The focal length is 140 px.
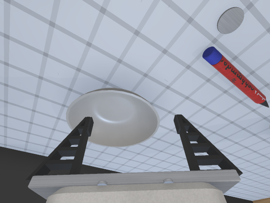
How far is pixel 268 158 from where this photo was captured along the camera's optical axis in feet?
1.17

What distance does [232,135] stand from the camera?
28.4cm

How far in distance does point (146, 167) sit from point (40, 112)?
0.29 metres

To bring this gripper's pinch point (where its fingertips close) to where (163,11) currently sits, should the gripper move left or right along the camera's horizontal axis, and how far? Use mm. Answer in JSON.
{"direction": "right", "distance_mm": 27}

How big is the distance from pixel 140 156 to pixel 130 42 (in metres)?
0.27

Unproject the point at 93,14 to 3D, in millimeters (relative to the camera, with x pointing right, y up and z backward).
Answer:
(-39, 81, -135)

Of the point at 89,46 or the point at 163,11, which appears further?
the point at 89,46

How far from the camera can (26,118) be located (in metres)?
0.24

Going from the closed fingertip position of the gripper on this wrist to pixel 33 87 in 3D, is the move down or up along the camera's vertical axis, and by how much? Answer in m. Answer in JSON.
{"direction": "up", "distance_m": 0.033}

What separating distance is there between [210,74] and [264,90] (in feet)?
0.29

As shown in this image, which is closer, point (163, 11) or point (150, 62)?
point (163, 11)

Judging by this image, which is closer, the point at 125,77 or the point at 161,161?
the point at 125,77

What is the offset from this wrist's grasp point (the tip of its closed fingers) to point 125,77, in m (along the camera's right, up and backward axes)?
(-0.011, 0.044, -0.064)

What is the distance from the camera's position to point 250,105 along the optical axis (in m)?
0.22

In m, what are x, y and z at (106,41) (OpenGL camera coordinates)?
(-0.031, 0.063, -0.153)

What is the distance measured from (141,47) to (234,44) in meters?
0.10

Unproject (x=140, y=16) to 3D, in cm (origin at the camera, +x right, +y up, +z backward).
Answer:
(0.5, 8.0, -13.6)

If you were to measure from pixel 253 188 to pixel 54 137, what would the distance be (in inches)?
27.77

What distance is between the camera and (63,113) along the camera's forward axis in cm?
23.3

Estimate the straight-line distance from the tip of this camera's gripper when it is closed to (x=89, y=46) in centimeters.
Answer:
9.4

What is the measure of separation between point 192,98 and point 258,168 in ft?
1.23

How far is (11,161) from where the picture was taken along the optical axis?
0.30 m

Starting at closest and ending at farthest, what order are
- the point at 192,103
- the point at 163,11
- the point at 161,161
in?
the point at 163,11 → the point at 192,103 → the point at 161,161

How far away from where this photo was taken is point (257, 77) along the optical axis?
0.19 metres

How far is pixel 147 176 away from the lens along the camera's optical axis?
77 millimetres

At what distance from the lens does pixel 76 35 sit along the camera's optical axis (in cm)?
14.8

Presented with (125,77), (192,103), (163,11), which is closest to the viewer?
(163,11)
